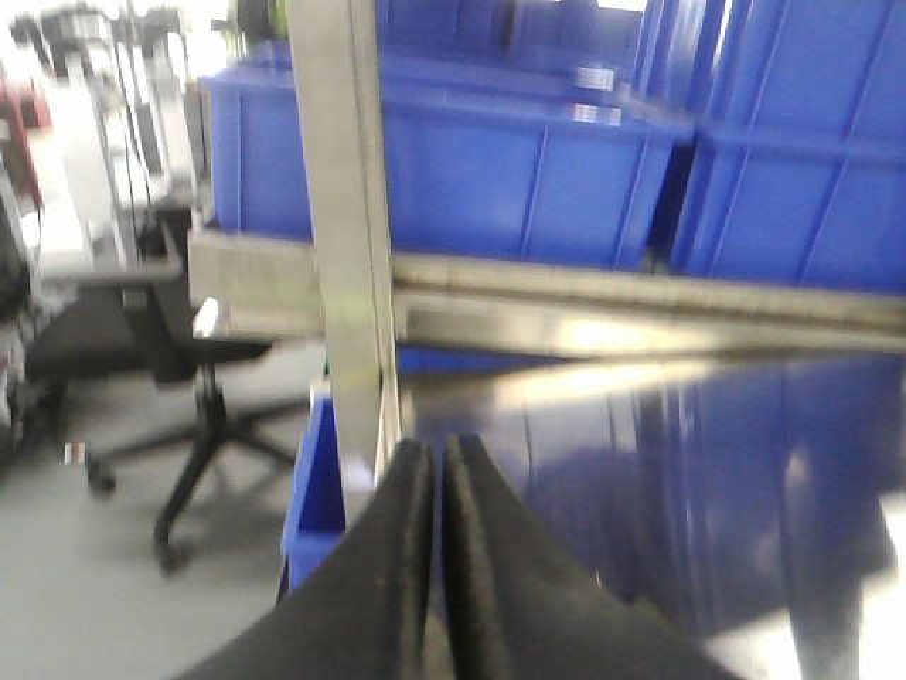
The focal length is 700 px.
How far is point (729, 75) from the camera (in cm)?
66.2
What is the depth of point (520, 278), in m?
0.676
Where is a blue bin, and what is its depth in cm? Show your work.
Location: (782, 208)
Endpoints: (788, 282), (802, 133)
Size in pixels = √((802 - 788)² + (282 - 133)²) = 150 px
True size ≈ 15.6 cm
Distance from the camera = focal length × true size / size in pixels = 700 × 15.6 / 150 = 72.8 cm
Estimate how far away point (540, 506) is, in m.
0.481
